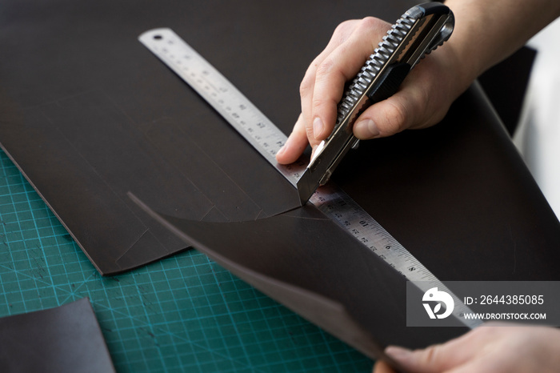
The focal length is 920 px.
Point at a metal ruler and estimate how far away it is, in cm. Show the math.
Location: (292, 172)
Endpoints: (150, 30), (474, 326)
Apparent size = sqrt((474 - 150)**2 + (326 - 30)**2) = 439 px
Real size ~ 32.9 cm
Depth = focal length * real size / apparent size = 920 * 32.9 / 439 = 68.9 cm
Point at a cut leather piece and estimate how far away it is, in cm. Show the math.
Location: (314, 276)
Endpoints: (130, 194), (456, 336)
Apparent size = sqrt((456 - 130)**2 + (336 - 194)**2) = 356 px
Real size ~ 21.7 cm
Depth = focal length * real size / apparent size = 920 * 21.7 / 356 = 56.1 cm
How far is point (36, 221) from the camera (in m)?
0.631
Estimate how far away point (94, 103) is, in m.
0.710
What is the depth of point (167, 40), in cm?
77.7
